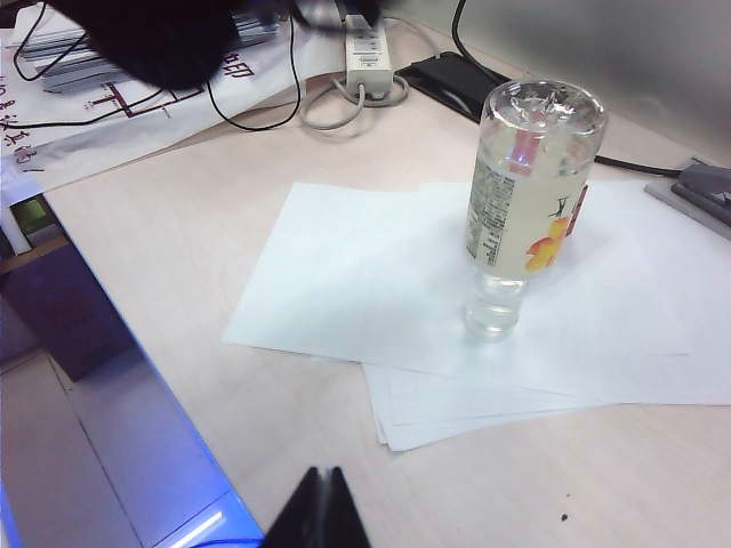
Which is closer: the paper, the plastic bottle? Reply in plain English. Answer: The plastic bottle is closer to the camera.
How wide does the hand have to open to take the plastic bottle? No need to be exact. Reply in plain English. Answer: Best guess: 63 mm.
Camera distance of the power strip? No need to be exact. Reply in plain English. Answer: Somewhere near 673 mm.
